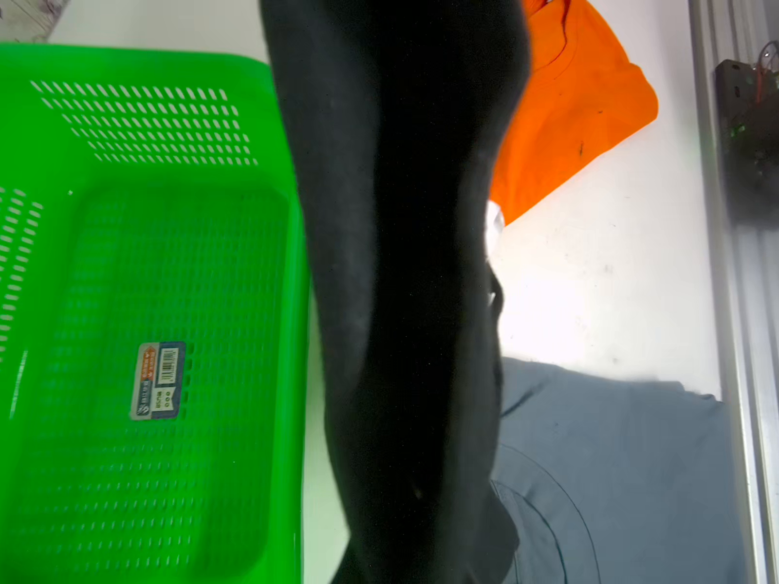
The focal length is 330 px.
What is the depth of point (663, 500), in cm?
26.7
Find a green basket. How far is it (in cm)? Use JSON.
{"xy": [124, 236], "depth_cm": 29.0}
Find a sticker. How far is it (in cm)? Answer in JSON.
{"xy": [160, 361], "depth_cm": 26.7}
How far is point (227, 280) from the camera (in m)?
0.287
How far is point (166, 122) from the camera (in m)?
0.255
